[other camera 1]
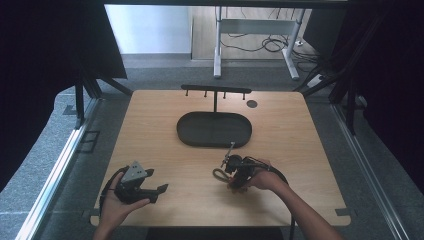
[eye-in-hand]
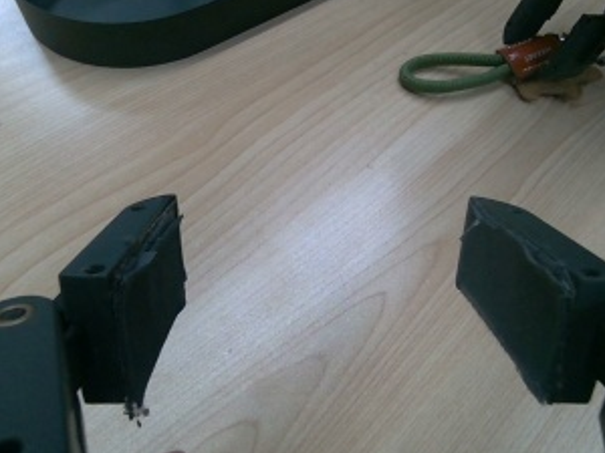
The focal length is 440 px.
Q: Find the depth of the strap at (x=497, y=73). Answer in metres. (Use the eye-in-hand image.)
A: 0.265
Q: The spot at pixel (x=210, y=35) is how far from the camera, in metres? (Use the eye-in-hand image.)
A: 0.272
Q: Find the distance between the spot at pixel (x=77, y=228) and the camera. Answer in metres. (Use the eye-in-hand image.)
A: 0.202
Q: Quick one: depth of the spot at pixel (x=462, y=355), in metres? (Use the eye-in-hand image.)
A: 0.182
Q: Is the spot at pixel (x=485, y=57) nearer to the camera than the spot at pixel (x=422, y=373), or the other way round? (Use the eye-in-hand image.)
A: spot at pixel (x=422, y=373)
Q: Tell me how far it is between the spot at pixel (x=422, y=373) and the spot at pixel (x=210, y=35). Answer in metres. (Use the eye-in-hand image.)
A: 0.228
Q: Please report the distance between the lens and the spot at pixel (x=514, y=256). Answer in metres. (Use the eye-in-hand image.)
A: 0.085
